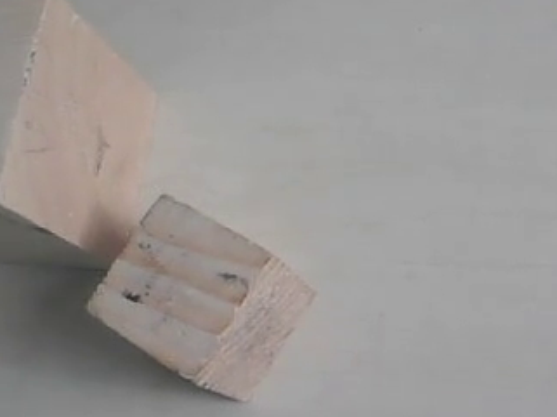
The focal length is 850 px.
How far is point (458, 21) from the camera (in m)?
0.34
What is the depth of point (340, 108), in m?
0.35
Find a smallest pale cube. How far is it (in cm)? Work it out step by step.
Location: (196, 294)
Opposite edges: (125, 251), (279, 347)
Apparent size = √((279 − 125)² + (347 − 251)²) = 181 px
True size ≈ 6.6 cm
Depth = focal length × true size / apparent size = 850 × 6.6 / 181 = 31.0 cm
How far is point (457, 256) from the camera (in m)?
0.32
